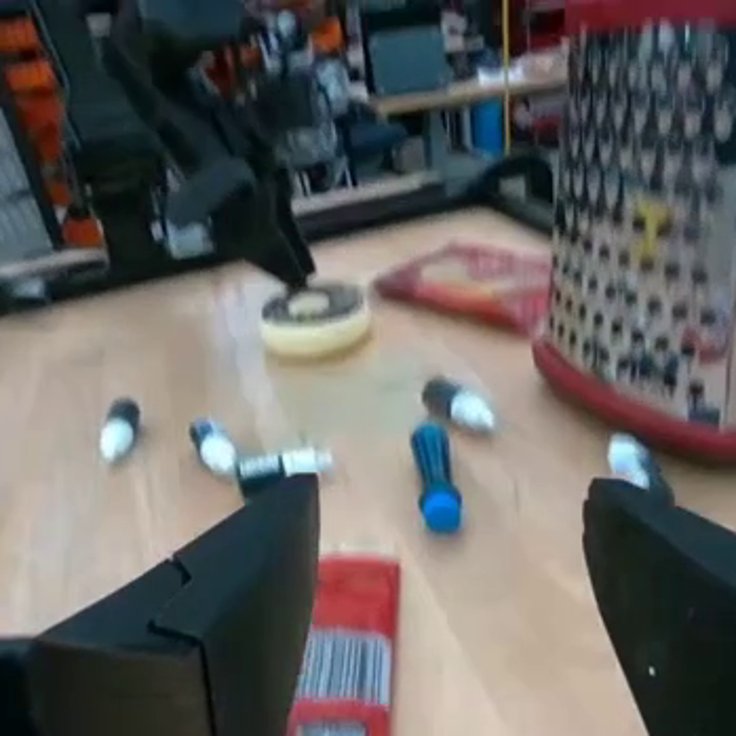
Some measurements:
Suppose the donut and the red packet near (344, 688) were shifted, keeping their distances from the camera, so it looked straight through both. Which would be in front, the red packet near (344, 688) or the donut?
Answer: The red packet.
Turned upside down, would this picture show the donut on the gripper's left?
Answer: No.
